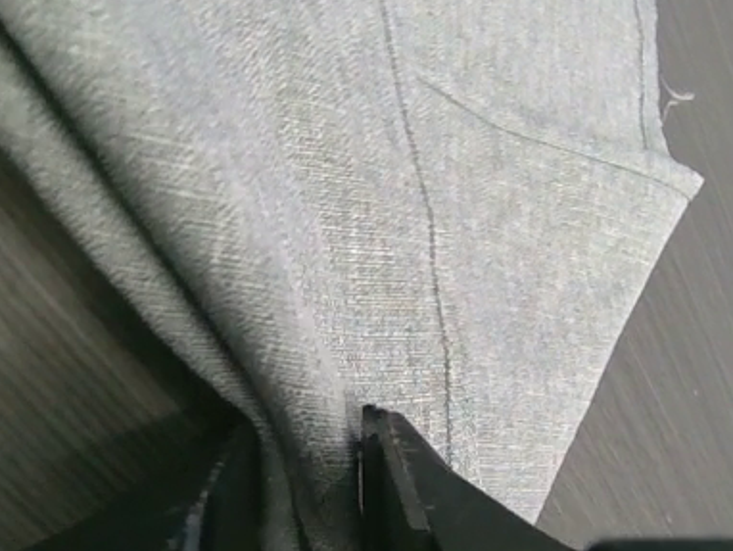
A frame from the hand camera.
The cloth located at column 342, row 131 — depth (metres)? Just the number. 0.183
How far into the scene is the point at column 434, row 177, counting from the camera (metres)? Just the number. 0.205
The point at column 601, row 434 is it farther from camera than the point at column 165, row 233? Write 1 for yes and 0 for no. 1
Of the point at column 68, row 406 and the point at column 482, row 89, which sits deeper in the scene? point at column 482, row 89
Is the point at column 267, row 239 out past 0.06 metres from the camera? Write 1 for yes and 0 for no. 1
